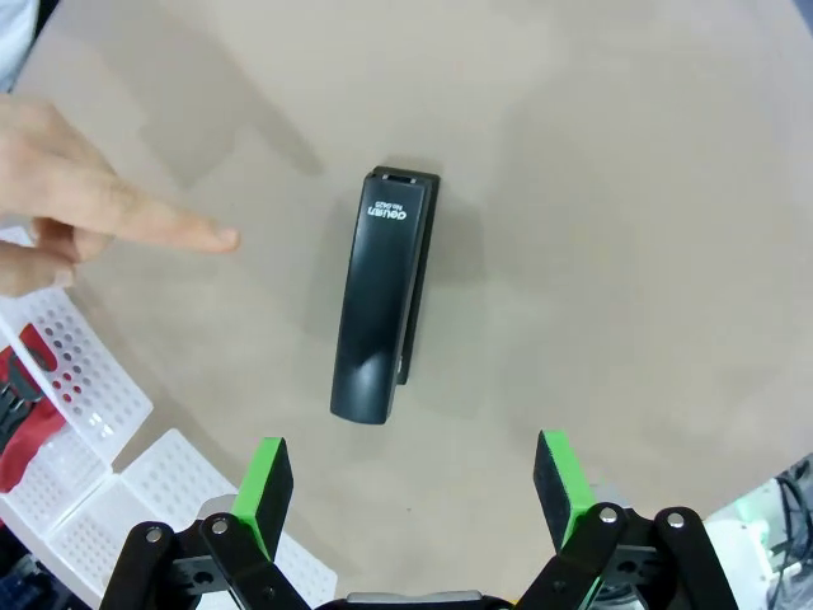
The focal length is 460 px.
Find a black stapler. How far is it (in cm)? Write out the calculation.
Pixel: (396, 210)
Opposite edges: (362, 422), (402, 171)
Size in the image = √((402 − 362)² + (422 − 171)²) = 254 px
Physical size ≈ 11.6 cm
Depth = focal length × physical size / size in the image = 460 × 11.6 / 254 = 21.0 cm
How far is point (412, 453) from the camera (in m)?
0.289
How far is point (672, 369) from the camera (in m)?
0.236
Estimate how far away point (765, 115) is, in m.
0.170
